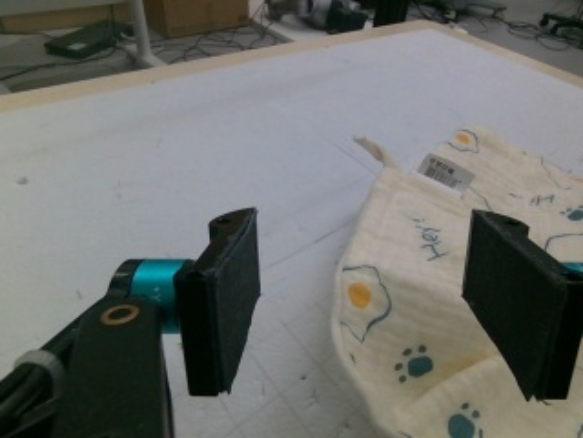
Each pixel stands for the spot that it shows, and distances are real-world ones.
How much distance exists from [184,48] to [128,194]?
82.13 inches

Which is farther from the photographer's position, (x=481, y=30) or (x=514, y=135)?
(x=481, y=30)

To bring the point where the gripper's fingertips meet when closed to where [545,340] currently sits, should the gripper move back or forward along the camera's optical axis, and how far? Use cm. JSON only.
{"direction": "back", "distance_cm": 4.5}

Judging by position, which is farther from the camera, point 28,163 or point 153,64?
point 153,64

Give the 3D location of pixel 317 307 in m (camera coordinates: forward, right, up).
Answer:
(0.188, 0.013, -0.042)

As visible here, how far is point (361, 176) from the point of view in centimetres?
26.8

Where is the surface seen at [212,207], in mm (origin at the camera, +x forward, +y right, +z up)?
(237, -46, 7)

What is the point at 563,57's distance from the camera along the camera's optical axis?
2.486 m

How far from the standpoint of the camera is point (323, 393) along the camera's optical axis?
0.157 meters

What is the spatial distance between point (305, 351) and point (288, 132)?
0.597ft

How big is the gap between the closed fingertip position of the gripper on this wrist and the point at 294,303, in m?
0.087

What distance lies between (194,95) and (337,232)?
0.633 feet

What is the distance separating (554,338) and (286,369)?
118mm

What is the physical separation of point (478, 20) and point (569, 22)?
0.676 metres

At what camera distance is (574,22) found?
110.39 inches

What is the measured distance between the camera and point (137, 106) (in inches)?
12.61

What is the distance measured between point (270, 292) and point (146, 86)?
0.800ft

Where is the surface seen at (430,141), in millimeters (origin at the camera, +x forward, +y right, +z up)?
(309, 112, 62)

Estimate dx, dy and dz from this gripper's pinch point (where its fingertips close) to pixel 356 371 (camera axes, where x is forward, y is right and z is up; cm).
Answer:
(4.1, 0.6, -5.3)

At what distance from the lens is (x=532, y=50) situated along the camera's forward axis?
2540mm

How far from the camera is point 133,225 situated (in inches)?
8.78

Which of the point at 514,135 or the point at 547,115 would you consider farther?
the point at 547,115

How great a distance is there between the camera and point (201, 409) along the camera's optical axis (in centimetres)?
15.2

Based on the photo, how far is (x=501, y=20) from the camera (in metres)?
3.023

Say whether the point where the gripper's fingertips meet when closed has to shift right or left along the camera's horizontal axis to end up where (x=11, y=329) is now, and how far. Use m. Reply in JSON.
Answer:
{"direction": "left", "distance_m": 0.136}

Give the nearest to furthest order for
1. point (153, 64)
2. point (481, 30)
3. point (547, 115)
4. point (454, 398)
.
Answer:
point (454, 398) < point (547, 115) < point (153, 64) < point (481, 30)

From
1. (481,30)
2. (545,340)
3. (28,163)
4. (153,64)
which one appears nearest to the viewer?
(545,340)
